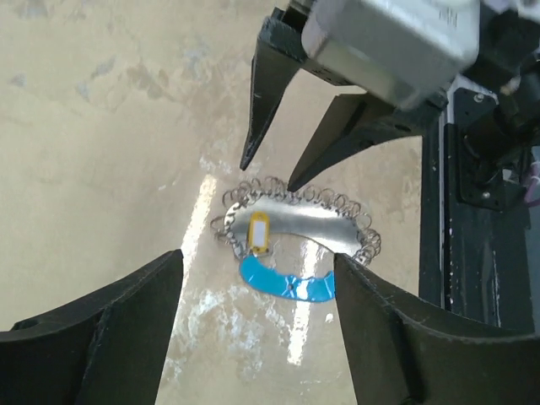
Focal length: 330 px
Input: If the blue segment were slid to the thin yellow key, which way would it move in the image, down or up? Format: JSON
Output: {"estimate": "up"}
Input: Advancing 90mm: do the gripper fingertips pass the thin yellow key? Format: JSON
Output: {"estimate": false}
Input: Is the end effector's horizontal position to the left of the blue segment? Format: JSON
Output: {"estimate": true}
